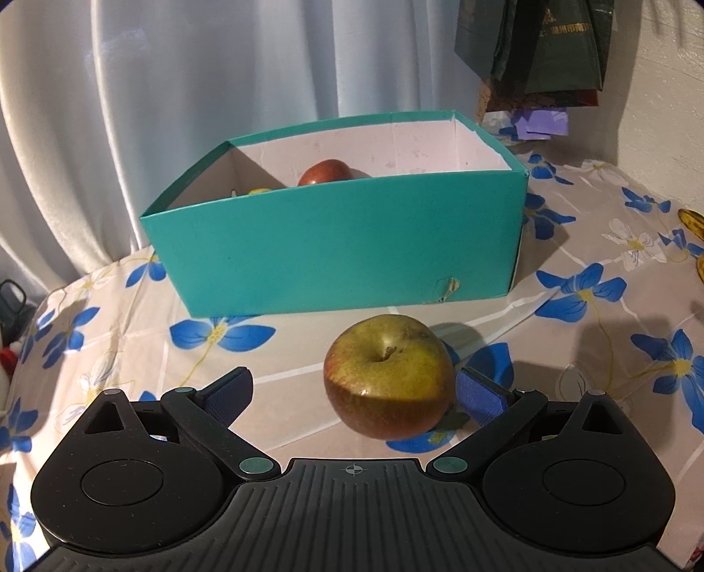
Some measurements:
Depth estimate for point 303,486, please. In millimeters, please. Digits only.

54

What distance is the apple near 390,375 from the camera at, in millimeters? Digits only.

145

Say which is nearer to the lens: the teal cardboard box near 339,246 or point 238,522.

point 238,522

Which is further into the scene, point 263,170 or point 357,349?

point 263,170

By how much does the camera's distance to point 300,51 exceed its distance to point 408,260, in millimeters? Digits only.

142

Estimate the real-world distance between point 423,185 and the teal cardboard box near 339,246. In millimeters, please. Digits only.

69

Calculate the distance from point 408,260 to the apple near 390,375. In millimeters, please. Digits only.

103

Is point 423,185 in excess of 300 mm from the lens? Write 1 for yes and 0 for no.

0

